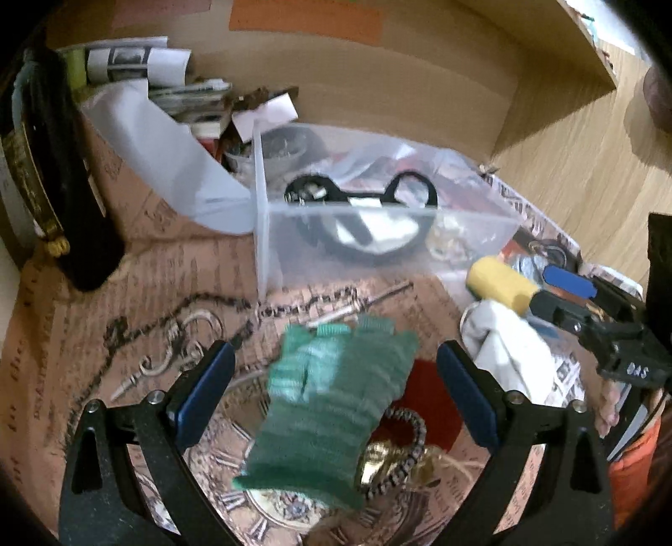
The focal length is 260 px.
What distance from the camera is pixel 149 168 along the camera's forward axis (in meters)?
0.170

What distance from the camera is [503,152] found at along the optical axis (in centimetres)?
42.0

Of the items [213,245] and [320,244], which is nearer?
[320,244]

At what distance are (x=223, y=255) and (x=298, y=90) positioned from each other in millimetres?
264

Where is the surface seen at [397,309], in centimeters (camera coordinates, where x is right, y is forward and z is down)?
(4.8, 19.5, 3.0)

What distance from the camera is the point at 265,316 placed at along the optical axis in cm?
17.1

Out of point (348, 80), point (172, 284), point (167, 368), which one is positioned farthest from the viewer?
point (348, 80)

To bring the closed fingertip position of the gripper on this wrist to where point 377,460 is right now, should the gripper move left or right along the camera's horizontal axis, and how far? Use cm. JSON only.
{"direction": "right", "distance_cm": 2.0}

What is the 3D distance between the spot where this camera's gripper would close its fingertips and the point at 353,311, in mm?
58

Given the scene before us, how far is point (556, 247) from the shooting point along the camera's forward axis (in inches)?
13.29

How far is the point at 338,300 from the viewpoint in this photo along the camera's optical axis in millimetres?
191

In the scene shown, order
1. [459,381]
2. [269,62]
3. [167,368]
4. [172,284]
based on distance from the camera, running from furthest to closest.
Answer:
[269,62] > [172,284] > [167,368] > [459,381]

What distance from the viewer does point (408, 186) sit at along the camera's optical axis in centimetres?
36.0

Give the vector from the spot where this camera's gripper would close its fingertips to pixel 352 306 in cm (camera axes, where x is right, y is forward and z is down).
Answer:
(1.3, 6.0, -0.9)

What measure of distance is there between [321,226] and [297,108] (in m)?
0.275

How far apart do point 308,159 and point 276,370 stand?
252mm

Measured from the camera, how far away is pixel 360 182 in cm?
33.3

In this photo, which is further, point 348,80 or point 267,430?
point 348,80

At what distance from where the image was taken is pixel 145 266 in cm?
17.6

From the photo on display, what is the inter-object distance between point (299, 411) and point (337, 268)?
0.358 feet

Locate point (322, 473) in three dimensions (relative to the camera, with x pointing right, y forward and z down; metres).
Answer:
(-0.005, 0.073, 0.073)

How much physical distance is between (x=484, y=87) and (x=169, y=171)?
523 mm

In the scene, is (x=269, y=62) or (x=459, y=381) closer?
(x=459, y=381)

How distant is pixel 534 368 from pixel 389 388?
11.9 centimetres

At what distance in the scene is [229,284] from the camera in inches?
7.27

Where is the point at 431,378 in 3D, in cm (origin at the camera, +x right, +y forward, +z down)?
(6.3, 15.2, 7.1)

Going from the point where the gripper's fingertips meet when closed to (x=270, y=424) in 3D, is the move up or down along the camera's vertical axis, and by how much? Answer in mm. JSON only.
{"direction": "down", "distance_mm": 31}
